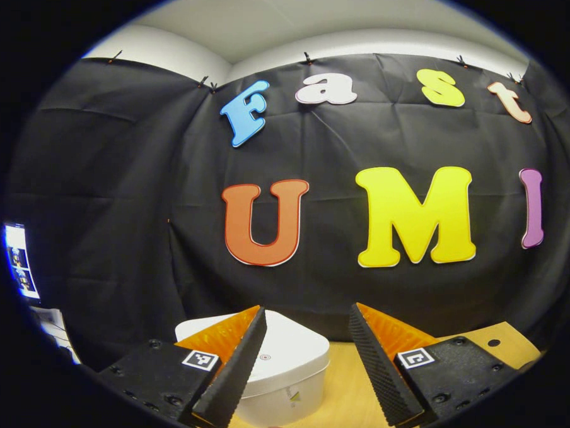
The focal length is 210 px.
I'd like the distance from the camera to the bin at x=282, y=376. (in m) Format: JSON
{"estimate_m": 0.171}

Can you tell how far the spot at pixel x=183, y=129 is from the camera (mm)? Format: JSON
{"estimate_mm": 784}

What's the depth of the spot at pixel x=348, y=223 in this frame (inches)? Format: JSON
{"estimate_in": 20.5}

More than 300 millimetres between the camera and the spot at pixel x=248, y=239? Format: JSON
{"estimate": true}

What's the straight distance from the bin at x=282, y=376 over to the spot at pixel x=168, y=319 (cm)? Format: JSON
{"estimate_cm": 72.7}

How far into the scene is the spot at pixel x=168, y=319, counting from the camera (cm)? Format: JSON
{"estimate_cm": 63.3}

